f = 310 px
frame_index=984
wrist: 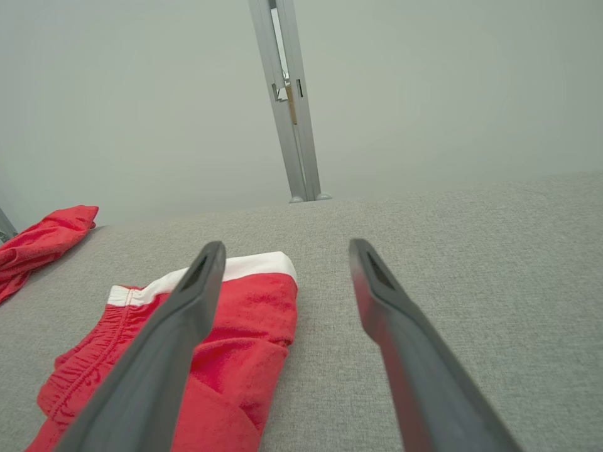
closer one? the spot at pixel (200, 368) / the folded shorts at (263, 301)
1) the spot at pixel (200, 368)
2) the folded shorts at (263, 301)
1)

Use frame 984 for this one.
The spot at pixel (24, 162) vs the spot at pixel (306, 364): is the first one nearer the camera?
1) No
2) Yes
1)

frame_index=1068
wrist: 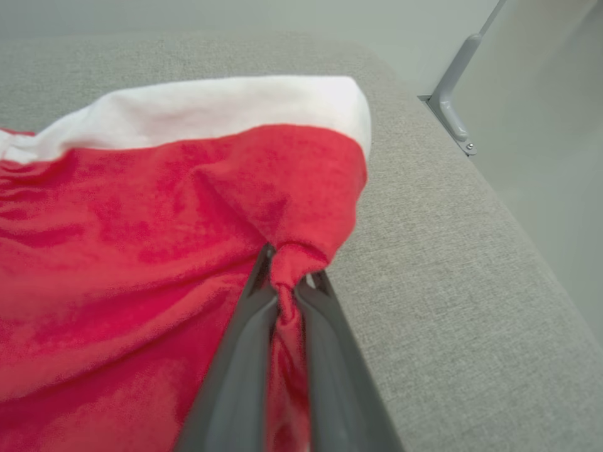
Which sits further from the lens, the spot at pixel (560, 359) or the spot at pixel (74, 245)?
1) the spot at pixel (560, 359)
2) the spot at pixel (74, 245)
1)

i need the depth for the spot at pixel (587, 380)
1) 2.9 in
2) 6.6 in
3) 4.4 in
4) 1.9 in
2)

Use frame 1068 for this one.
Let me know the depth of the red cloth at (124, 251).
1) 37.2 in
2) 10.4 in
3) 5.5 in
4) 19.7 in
3)

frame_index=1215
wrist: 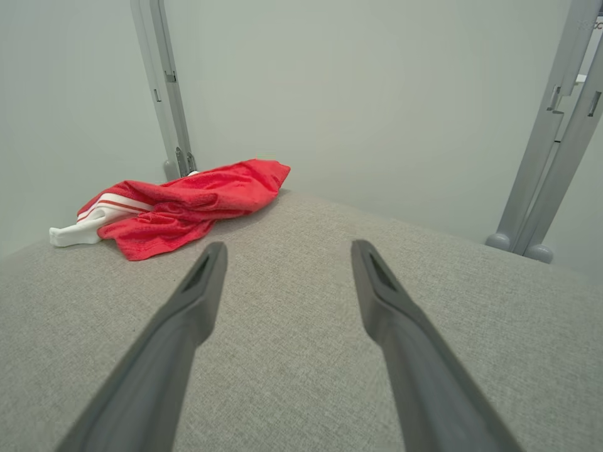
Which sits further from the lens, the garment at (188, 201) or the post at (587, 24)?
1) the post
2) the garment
1)

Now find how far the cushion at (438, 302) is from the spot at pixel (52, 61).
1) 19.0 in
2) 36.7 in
2)

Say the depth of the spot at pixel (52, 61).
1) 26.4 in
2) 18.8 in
1)

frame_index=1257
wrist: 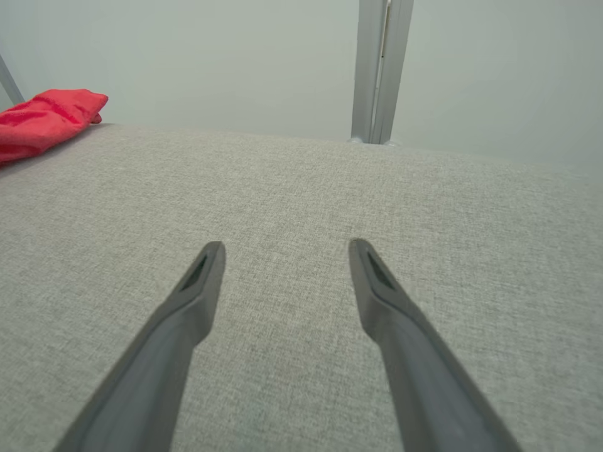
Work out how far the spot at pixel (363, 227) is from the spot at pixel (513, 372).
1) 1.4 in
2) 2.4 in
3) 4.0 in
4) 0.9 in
3)

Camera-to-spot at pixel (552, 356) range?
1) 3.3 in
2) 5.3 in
2)

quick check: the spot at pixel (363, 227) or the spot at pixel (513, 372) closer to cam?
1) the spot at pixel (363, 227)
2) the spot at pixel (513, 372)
2)

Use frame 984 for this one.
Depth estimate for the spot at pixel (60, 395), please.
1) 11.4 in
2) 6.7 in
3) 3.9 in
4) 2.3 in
2)

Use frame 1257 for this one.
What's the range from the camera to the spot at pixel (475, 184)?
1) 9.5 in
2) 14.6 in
1)

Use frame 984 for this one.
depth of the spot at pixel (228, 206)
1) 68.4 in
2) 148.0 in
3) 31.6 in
3)

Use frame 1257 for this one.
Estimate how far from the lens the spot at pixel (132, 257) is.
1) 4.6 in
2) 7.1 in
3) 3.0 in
2)

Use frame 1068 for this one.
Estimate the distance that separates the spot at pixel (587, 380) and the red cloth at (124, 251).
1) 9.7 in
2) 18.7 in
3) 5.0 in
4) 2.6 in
1)

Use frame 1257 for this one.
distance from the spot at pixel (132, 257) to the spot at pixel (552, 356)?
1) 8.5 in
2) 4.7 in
1)

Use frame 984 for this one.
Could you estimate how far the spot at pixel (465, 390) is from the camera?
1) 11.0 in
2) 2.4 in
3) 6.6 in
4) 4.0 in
2)

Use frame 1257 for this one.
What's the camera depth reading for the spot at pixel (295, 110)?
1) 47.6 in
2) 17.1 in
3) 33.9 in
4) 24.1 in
4)

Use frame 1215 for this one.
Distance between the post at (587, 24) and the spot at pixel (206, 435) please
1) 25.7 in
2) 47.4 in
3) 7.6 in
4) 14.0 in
1)

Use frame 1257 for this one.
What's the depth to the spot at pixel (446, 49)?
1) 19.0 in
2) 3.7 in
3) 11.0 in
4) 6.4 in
1)

